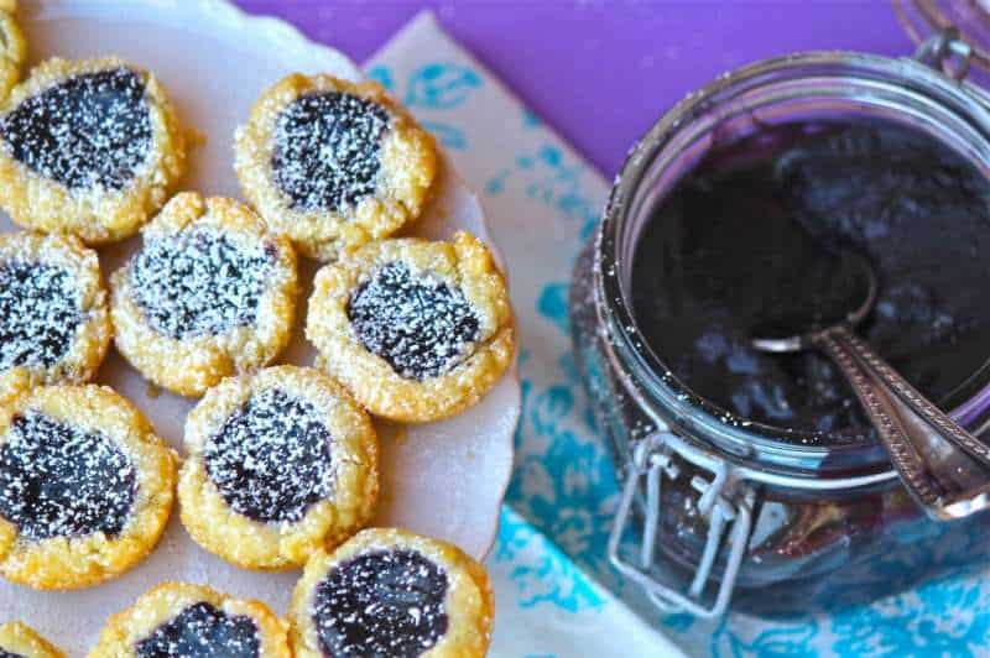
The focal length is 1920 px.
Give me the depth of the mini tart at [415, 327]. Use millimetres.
It's about 437 mm away.

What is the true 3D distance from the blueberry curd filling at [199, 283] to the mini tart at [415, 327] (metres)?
approx 0.052 m

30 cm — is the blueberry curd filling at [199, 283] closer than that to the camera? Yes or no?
no

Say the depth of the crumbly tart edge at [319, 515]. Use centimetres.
Estimated at 42.0 cm.

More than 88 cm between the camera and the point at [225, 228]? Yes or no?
no

